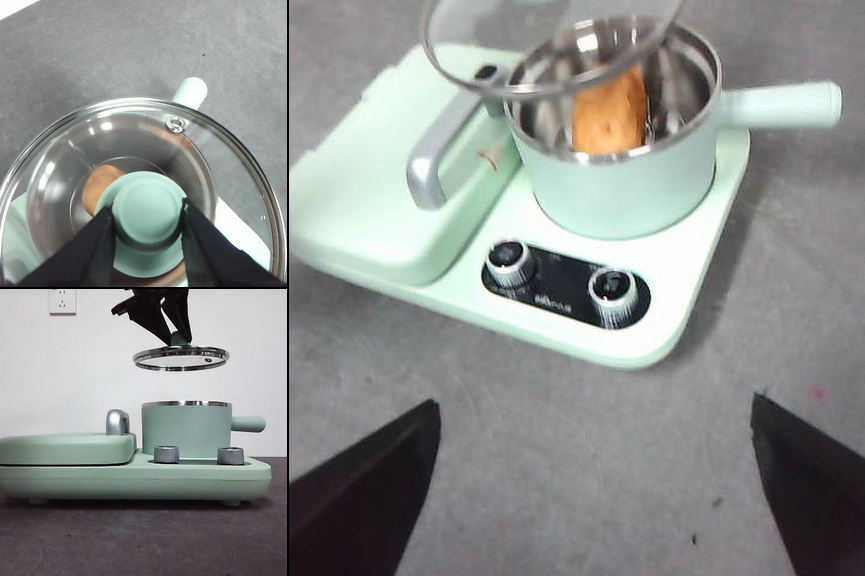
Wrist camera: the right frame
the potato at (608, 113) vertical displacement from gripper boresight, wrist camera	up 48 millimetres
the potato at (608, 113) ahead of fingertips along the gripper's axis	293 millimetres
